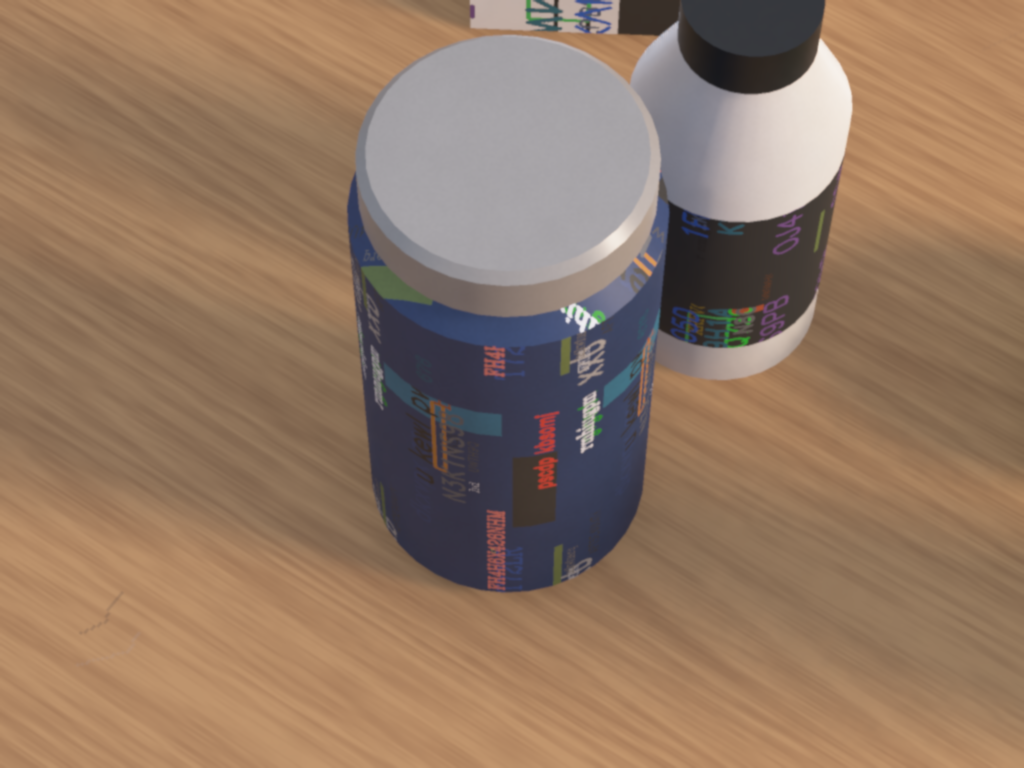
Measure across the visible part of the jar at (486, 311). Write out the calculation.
Actual size: about 6.1 cm
Edge pixels: (355, 299), (657, 327)
Size in pixels = sqrt((657 - 355)^2 + (327 - 299)^2) = 303 px
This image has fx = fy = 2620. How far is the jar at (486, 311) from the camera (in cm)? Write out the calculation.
Depth = focal length * actual size / size in pixels = 2620 * 6.1 / 303 = 52.7 cm
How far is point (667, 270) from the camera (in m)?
0.598
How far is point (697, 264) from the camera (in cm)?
58.9
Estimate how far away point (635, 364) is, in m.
0.535
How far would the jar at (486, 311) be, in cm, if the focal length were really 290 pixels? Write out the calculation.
Depth = focal length * actual size / size in pixels = 290 * 6.1 / 303 = 5.8 cm
